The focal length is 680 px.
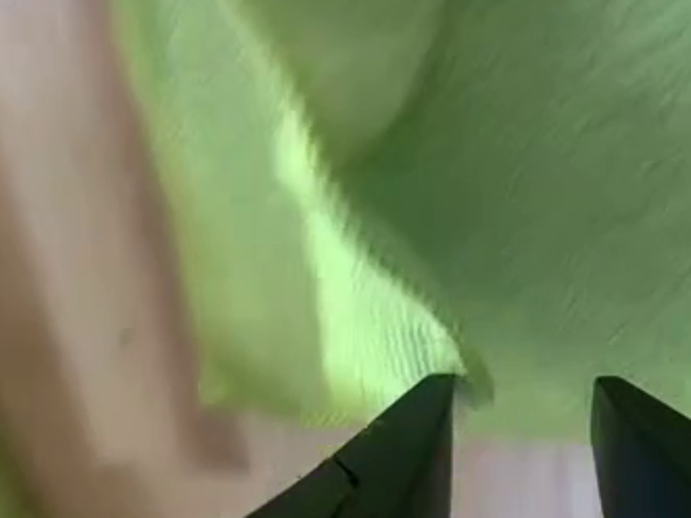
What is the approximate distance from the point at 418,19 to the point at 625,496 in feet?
0.279

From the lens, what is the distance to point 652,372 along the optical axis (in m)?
0.136

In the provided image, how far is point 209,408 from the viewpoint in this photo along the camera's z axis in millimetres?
173

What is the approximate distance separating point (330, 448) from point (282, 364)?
26 millimetres

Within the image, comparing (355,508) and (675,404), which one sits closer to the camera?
(355,508)

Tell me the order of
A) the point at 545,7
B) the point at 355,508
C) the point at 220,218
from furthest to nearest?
1. the point at 220,218
2. the point at 545,7
3. the point at 355,508

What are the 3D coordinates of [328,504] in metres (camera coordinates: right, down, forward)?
(-0.001, 0.023, 0.064)

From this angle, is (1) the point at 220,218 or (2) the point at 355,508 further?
(1) the point at 220,218

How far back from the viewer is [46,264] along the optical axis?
16.8cm

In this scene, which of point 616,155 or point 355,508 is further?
point 616,155

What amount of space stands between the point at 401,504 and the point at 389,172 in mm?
82

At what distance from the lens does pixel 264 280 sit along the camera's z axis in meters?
0.152

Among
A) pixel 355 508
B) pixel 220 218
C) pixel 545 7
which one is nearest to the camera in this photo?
pixel 355 508

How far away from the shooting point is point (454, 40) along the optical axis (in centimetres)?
12.1

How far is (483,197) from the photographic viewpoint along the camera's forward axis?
0.132m

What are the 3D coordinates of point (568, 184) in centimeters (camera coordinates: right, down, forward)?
(4.3, -1.4, 12.6)

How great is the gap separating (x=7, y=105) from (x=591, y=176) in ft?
0.390

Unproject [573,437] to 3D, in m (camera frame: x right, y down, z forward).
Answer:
(0.052, 0.041, 0.148)

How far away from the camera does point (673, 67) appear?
11.1 cm

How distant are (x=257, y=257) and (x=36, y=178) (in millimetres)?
50

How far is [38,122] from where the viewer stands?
15.3 centimetres

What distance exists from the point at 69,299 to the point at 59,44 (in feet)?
0.190

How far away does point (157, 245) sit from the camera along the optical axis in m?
0.157
